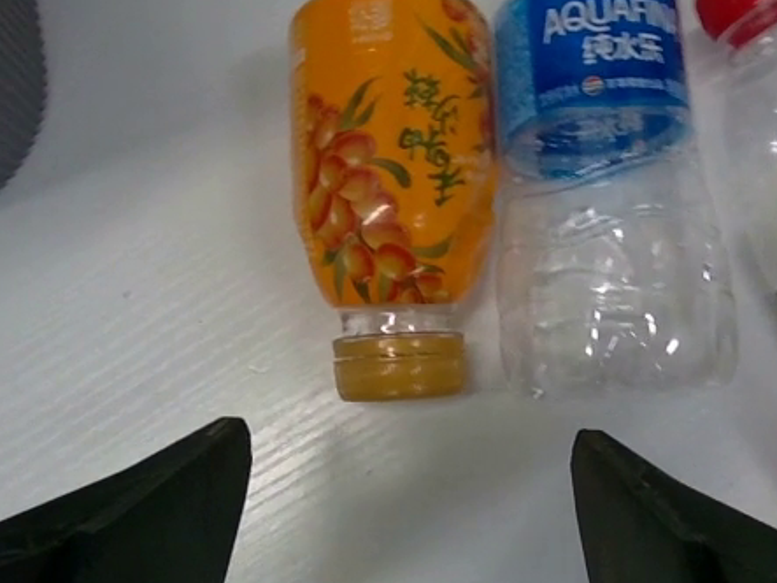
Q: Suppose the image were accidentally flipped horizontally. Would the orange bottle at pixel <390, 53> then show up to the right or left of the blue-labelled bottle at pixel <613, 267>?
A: Right
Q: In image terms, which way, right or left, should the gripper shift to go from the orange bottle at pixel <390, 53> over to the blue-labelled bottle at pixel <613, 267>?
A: Right
